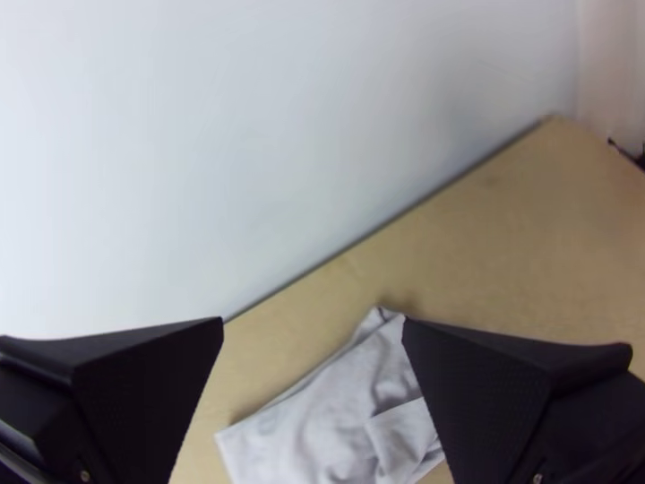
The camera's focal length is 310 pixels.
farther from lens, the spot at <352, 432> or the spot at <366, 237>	spot at <366, 237>
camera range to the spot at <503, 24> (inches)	14.3
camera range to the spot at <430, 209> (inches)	19.4
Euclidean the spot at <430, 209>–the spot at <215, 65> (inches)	15.2
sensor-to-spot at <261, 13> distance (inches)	9.9
